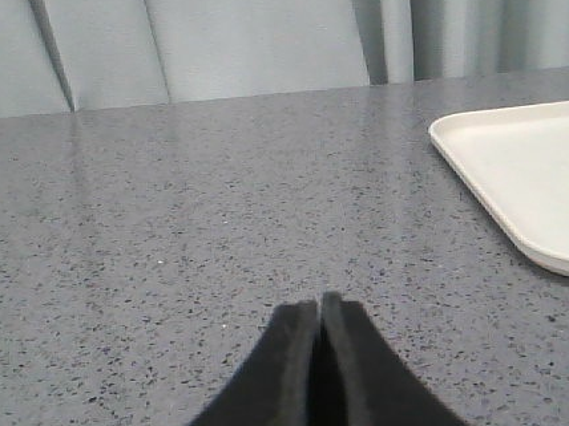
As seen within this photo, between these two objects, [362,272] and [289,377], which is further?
[362,272]

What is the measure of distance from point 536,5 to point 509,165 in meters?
0.29

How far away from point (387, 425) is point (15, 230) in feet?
1.14

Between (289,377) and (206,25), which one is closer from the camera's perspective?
(289,377)

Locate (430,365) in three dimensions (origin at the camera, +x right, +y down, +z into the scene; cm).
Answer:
(5.3, 5.5, 23.6)

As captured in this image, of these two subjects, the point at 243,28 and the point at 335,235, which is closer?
the point at 335,235

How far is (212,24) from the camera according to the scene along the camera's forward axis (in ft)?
1.90

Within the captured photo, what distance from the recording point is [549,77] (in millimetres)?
577

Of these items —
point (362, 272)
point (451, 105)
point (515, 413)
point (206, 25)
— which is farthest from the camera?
point (206, 25)

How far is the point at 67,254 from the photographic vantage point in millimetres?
347

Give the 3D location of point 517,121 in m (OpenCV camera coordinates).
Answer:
(0.165, -0.065, 0.454)

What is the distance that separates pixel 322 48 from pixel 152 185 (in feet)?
0.80

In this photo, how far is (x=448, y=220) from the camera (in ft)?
1.11

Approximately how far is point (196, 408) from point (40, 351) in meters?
0.08

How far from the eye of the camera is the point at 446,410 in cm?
8.0

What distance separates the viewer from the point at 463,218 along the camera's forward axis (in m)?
0.34

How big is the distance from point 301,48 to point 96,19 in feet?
0.59

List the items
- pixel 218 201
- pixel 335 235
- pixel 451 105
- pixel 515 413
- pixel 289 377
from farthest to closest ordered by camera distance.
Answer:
1. pixel 451 105
2. pixel 218 201
3. pixel 335 235
4. pixel 515 413
5. pixel 289 377

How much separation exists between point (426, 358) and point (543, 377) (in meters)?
0.04

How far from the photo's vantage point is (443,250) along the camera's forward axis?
31.1 cm

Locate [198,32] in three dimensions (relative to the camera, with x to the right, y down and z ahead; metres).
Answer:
(-0.076, -0.161, 0.582)

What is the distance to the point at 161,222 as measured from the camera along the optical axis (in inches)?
14.63

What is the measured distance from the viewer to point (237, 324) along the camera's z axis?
0.892 ft
